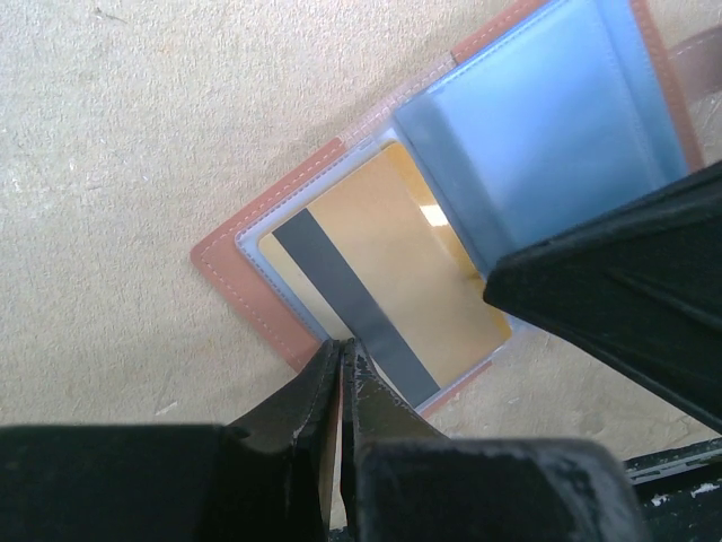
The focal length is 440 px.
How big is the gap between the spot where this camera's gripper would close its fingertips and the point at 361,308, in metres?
0.01

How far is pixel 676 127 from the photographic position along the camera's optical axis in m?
0.16

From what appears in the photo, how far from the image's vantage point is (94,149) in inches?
4.97

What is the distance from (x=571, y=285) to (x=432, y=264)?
0.153 feet

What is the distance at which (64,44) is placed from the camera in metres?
0.12

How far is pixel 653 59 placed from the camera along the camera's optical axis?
159mm

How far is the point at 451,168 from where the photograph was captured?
0.14 m

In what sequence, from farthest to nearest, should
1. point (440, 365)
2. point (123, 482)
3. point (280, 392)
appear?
point (440, 365), point (280, 392), point (123, 482)

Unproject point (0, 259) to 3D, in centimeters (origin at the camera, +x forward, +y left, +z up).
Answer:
(12.6, 10.7, 0.5)

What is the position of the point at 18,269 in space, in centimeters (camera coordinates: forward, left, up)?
(12.8, 10.3, 0.2)

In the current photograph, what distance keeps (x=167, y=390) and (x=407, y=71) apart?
0.13 meters

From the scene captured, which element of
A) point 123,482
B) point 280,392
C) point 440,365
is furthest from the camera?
point 440,365

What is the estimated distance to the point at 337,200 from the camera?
14.2 cm

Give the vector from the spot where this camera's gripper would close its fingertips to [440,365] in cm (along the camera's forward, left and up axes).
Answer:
(1.6, -3.6, -0.9)

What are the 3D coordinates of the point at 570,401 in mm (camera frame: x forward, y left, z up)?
(188, -88, -55)

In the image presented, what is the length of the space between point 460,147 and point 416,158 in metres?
0.01

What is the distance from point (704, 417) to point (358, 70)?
0.440 feet

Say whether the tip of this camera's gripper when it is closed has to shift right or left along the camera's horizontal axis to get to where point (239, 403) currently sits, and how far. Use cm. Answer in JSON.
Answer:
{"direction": "left", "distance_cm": 3.6}

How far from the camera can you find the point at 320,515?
2.70 inches

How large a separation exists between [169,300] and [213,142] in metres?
0.05

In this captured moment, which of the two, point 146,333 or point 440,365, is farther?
point 440,365

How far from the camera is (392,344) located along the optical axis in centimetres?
15.6

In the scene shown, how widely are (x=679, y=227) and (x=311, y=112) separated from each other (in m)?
0.10

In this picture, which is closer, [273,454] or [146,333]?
[273,454]

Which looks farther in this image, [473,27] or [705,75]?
[705,75]

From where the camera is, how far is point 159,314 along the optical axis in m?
0.14

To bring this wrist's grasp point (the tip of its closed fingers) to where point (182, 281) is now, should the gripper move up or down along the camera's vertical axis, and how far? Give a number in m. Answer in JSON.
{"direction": "up", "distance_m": 0.023}
